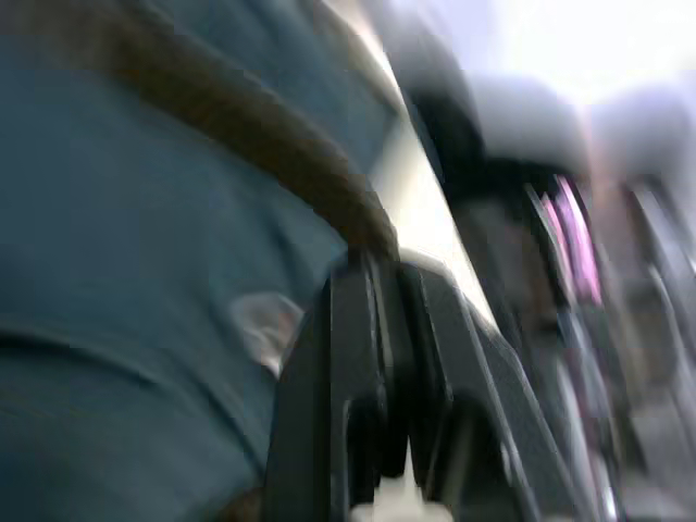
Of the surface at (419, 360) and the surface at (201, 273), nearest the camera position is the surface at (419, 360).
Looking through the camera, the surface at (427, 289) is about 7.0 centimeters away.
Comparing the surface at (73, 322) and the surface at (243, 297), the more distant object is the surface at (243, 297).
The camera sees the surface at (349, 355) at a depth of 6.0 centimeters.
The camera's distance to the surface at (347, 327) comes out to 6.4 centimeters.
Between the surface at (243, 297) and the surface at (349, 355), the distance is 15.5 centimeters.
A straight line from the surface at (201, 273) to the surface at (347, 327) would be 14.3 centimeters long.
